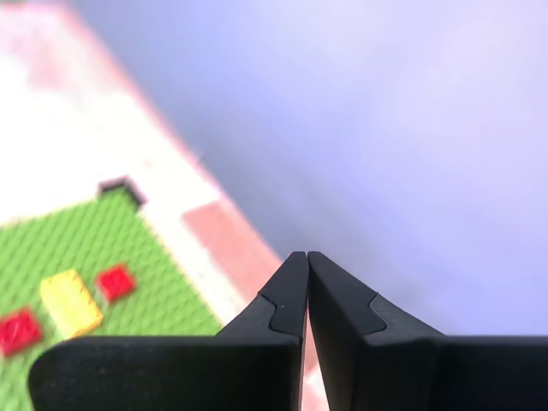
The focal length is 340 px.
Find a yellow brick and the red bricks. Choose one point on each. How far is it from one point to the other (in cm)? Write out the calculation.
Yellow brick: at (71, 301), depth ≈ 34.8 cm
Red bricks: at (17, 329), depth ≈ 31.5 cm
Offset in the image plane ≈ 3.4 cm
Depth offset = 34.8 - 31.5 = 3.3 cm
Straight-line distance = sqrt(offset in the image plane^2 + depth offset^2) = sqrt(3.4^2 + 3.3^2) = 4.7 cm
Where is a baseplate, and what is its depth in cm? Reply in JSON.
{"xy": [104, 241], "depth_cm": 42.4}
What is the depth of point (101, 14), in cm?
133.9
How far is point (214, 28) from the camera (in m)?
1.103
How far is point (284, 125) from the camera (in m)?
1.067
